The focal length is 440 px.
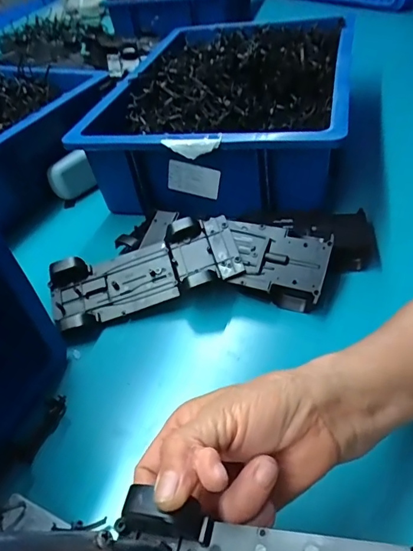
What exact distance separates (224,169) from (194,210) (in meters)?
0.080

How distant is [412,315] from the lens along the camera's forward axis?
0.976ft

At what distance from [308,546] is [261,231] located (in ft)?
0.998

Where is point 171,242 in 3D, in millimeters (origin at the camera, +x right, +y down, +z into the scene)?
(-36, -34, 452)

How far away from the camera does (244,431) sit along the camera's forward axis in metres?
0.212

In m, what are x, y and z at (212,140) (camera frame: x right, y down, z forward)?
(0.006, -0.140, 0.456)

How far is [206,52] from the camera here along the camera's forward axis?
66.1cm

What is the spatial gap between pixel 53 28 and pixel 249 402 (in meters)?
1.349

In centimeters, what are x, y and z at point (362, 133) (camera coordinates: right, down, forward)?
(23.2, -21.1, 65.3)

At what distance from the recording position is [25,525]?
297 mm

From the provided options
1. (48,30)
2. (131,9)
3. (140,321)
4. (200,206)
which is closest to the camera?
(140,321)

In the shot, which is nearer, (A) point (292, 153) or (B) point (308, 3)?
(A) point (292, 153)

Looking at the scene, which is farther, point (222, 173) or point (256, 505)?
point (222, 173)

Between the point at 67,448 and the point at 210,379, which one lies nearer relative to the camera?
the point at 67,448

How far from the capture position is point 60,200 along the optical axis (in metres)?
0.613

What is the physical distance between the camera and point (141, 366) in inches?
15.58

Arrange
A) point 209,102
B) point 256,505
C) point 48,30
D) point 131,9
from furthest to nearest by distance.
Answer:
point 48,30, point 131,9, point 209,102, point 256,505

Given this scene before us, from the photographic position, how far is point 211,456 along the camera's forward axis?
0.642ft

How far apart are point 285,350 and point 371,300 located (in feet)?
0.335

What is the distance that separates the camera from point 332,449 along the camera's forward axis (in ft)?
0.756

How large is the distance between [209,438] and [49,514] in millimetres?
170

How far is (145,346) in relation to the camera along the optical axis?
0.409 meters

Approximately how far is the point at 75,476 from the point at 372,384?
0.736 ft
